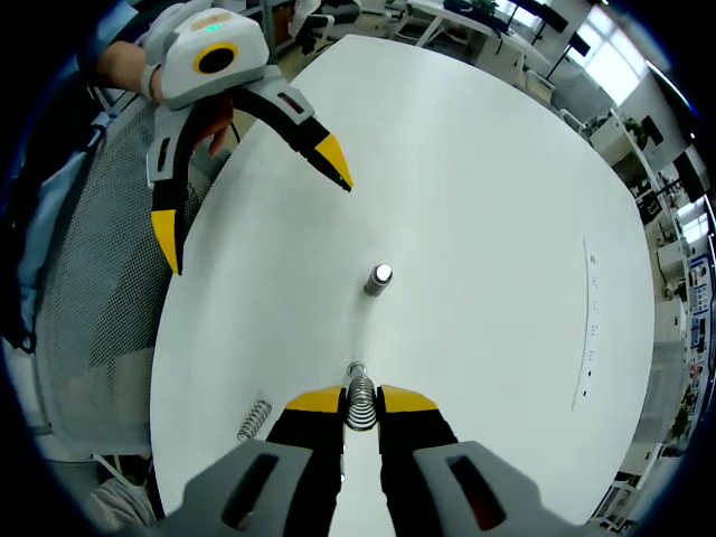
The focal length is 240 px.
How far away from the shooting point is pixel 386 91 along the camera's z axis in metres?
0.305

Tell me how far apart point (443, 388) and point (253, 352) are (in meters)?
0.193

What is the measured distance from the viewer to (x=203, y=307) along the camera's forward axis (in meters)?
0.206

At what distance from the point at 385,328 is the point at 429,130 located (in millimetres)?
284

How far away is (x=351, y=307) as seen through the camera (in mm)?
223

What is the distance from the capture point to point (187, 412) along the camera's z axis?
176mm

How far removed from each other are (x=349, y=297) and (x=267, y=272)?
0.085 meters

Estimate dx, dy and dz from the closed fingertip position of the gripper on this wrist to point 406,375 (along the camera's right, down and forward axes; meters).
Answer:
(0.038, 0.033, 0.087)

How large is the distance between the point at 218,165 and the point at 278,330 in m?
0.243

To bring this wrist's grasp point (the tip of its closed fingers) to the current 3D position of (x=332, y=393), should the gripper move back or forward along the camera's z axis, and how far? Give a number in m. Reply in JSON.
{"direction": "back", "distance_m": 0.028}

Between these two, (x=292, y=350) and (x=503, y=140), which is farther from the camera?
(x=503, y=140)

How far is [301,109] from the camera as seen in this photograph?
0.489 feet

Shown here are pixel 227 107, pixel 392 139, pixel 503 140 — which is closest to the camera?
pixel 227 107

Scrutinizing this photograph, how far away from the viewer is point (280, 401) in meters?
0.195

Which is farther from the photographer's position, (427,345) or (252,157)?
(252,157)

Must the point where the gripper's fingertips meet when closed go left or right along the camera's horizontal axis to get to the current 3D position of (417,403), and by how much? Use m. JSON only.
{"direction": "right", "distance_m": 0.019}

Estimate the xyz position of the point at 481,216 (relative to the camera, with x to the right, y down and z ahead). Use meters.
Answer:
(0.148, -0.076, 0.262)

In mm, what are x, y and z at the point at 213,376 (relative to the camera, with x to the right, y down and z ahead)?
(-154, 102, 192)

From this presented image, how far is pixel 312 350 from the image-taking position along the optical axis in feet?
0.689

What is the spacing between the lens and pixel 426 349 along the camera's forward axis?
220 mm

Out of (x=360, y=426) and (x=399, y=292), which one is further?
(x=399, y=292)

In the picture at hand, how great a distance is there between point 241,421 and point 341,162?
262mm

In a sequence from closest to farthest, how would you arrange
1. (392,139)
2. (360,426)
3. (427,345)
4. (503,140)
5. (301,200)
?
(360,426)
(427,345)
(301,200)
(392,139)
(503,140)

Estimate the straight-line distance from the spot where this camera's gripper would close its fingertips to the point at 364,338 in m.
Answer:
0.092

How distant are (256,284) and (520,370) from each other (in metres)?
0.314

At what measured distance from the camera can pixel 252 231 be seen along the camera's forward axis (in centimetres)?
23.0

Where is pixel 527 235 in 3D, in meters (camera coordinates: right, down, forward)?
(0.227, -0.058, 0.265)
